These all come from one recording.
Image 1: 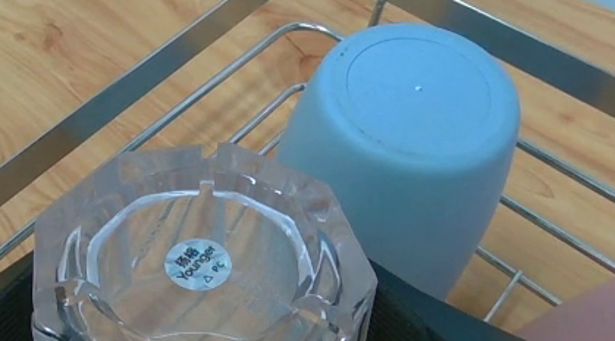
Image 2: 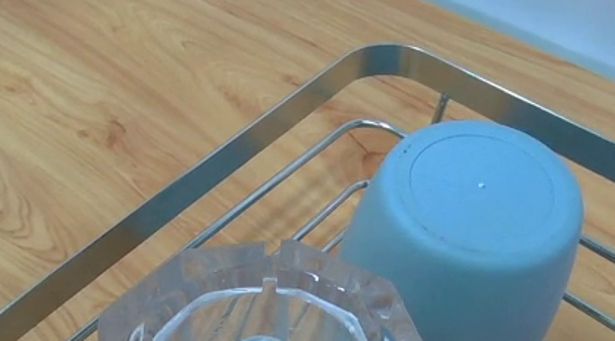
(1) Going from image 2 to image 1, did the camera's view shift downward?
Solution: yes
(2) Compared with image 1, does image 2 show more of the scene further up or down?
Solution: up
